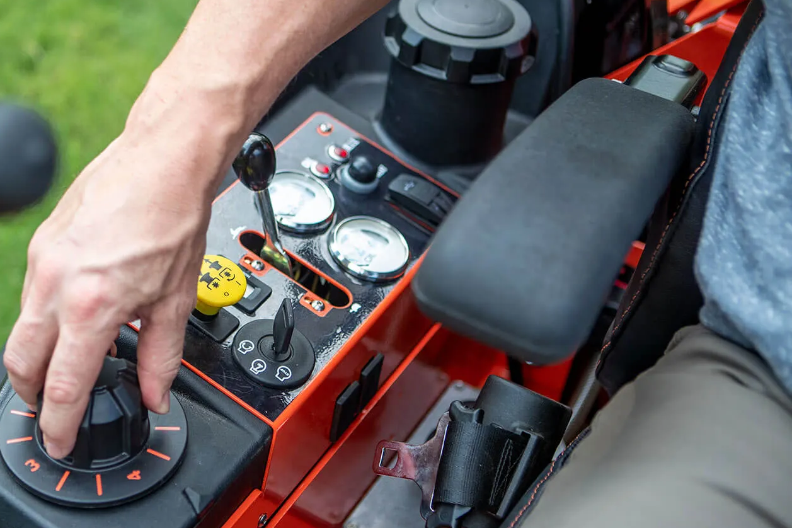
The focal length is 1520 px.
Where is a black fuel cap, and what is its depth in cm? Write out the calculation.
Position in the image: (461, 33)
Opposite edges: (386, 23), (535, 43)
Size in pixels = sqrt((535 - 386)**2 + (43 - 23)**2) = 150 px
Actual size ~ 10.5 cm
Distance from the camera = focal length * actual size / size in pixels = 1520 * 10.5 / 150 = 106.4 cm
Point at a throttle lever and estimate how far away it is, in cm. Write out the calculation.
Position in the image: (258, 183)
Opposite edges: (250, 133), (288, 276)
Size in pixels = sqrt((288 - 250)**2 + (276 - 133)**2) = 148 px
Actual size ~ 8.9 cm
Distance from the camera = focal length * actual size / size in pixels = 1520 * 8.9 / 148 = 91.4 cm
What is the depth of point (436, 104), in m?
1.085
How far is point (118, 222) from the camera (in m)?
0.814
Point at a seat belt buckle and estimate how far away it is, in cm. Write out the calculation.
Position in the image: (478, 457)
Opposite edges: (421, 494), (564, 405)
Size in pixels = sqrt((564 - 421)**2 + (494 - 405)**2) = 168 px
Actual size ~ 10.6 cm
Distance from the camera = focal length * actual size / size in pixels = 1520 * 10.6 / 168 = 95.9 cm
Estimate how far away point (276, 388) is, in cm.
93.1
